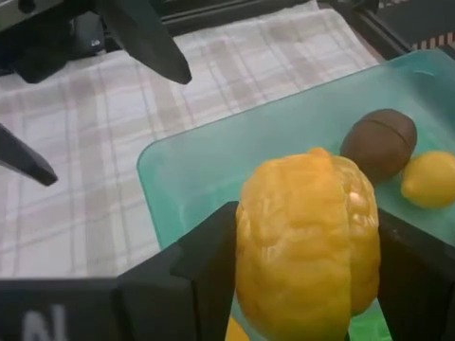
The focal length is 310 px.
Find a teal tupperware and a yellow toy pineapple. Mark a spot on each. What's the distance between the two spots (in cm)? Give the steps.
Teal tupperware: at (196, 165), depth: about 23.1 cm
Yellow toy pineapple: at (308, 254), depth: about 7.7 cm
Gap in the image plane: about 7.1 cm
Depth gap = 23.1 - 7.7 = 15.4 cm
Straight-line distance = sqrt(gap in the image plane^2 + depth gap^2) = sqrt(7.1^2 + 15.4^2) = 17.0 cm
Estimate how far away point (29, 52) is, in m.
0.14
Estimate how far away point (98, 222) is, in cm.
24.7
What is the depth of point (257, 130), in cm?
23.5
